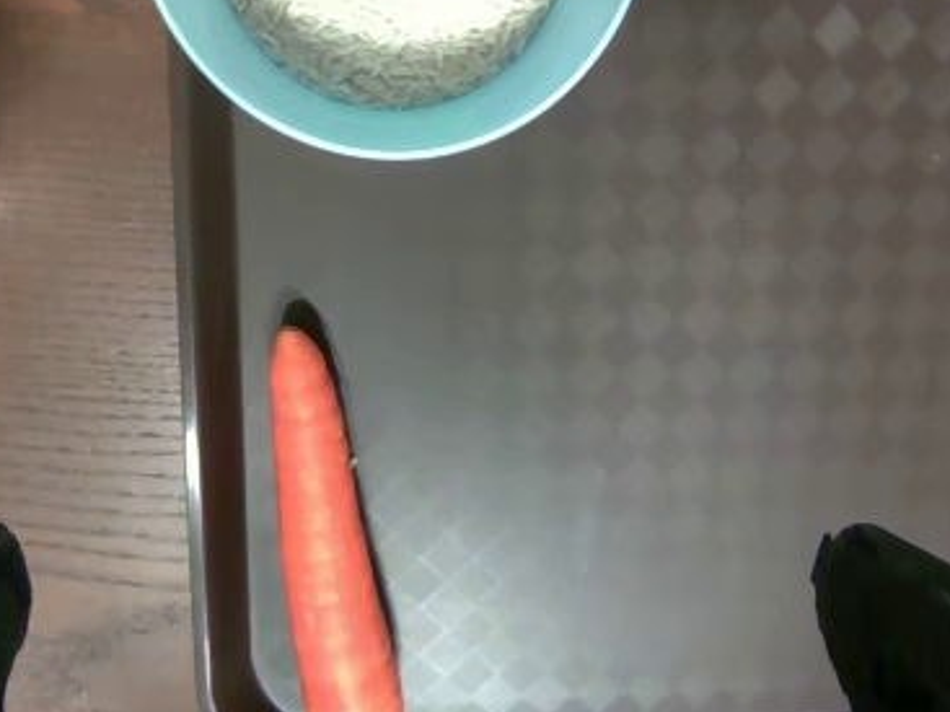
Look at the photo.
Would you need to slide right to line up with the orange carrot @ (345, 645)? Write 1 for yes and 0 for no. 0
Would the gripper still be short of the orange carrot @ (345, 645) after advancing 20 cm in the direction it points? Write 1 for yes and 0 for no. 0
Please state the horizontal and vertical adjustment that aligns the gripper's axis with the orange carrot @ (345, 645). left: 2.4 cm and down: 13.8 cm
